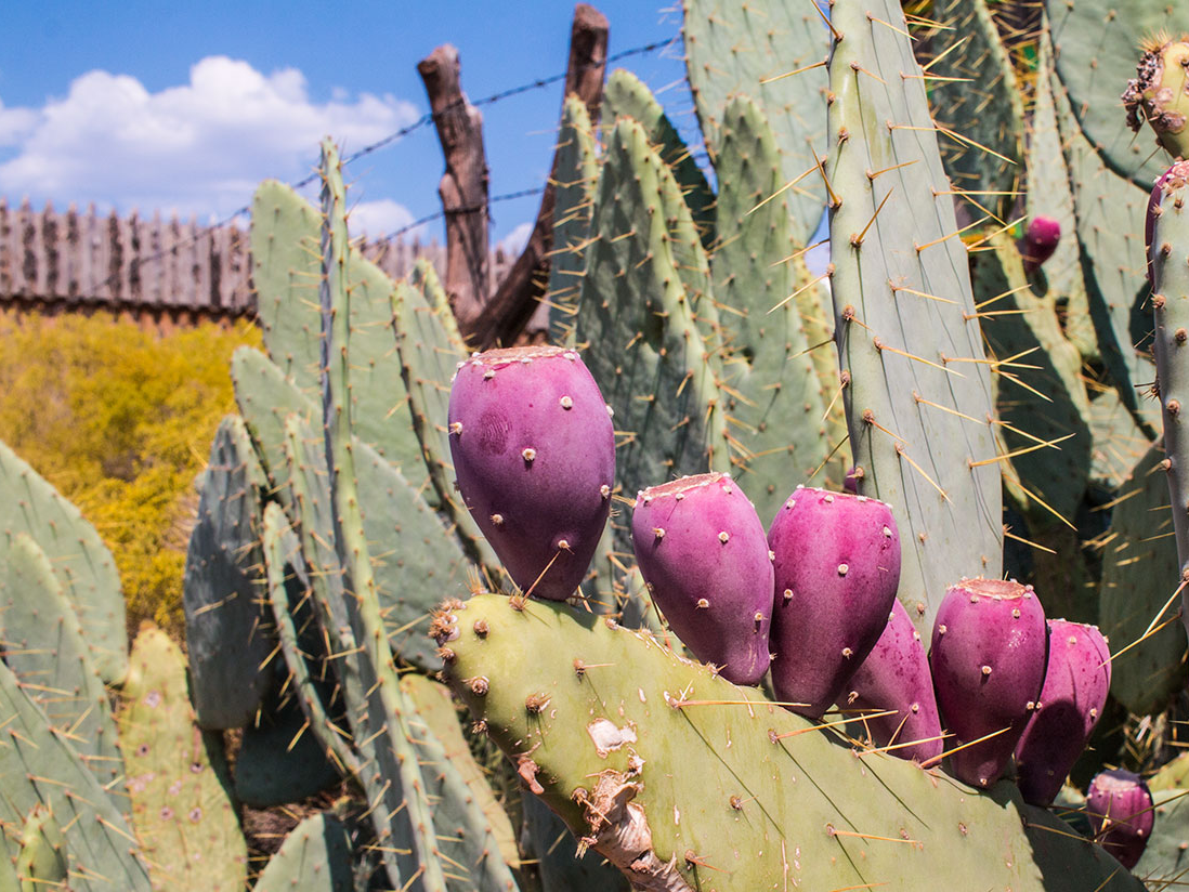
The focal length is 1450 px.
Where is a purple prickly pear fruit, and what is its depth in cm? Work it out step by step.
Position in the image: (535, 460)
Edges: (512, 350), (561, 597)
Span in the image = sqrt((561 - 512)^2 + (597 - 350)^2) = 252 px
Real span ≈ 7.2 cm
Depth = focal length * real span / span in the image = 1450 * 7.2 / 252 = 41.4 cm
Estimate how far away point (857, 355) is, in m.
0.54
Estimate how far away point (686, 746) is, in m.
0.43
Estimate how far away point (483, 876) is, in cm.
75.3
